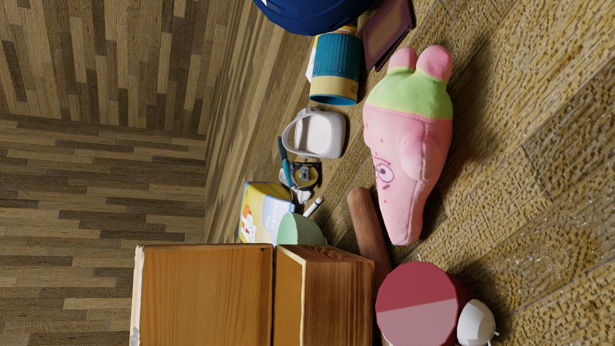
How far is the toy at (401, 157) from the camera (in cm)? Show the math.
Edge pixels: (406, 46), (406, 244)
Real span parallel to the image plane ≈ 23.2 cm
Span in the image = 244 − 46 = 198 px
Focal length ≈ 440 px
Distance = focal length × real span ÷ span in the image = 440 × 23.2 ÷ 198 = 51.6 cm
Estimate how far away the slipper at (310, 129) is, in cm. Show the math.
Edge pixels: (282, 133), (345, 133)
Real span parallel to the image plane ≈ 12.9 cm
Span in the image = 345 − 282 = 63 px
Distance = focal length × real span ÷ span in the image = 440 × 12.9 ÷ 63 = 90.1 cm
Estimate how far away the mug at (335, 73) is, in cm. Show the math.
Edge pixels: (340, 33), (330, 104)
Real span parallel to the image plane ≈ 12.6 cm
Span in the image = √((340 − 330)² + (104 − 33)²) = 72 px
Distance = focal length × real span ÷ span in the image = 440 × 12.6 ÷ 72 = 77.0 cm
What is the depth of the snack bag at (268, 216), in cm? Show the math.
Edge pixels: (266, 182), (266, 243)
Real span parallel to the image plane ≈ 14.9 cm
Span in the image = 243 − 182 = 61 px
Distance = focal length × real span ÷ span in the image = 440 × 14.9 ÷ 61 = 107.5 cm
